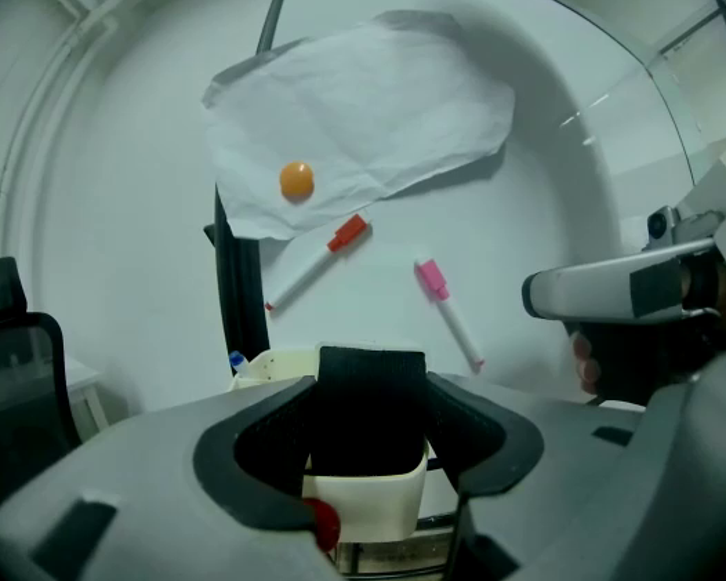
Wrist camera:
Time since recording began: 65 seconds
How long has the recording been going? 65 seconds
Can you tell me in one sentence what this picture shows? A gripper camera looks at a white surface with a crumpled white sheet, a few colourful small items and a pale container, with another gripper-like device held at the right.
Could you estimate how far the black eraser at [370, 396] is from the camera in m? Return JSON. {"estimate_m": 0.090}
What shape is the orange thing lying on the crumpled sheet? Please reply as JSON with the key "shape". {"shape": "round"}
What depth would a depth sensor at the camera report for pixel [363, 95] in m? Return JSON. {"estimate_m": 0.147}
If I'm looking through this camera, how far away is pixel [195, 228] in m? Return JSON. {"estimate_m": 0.176}
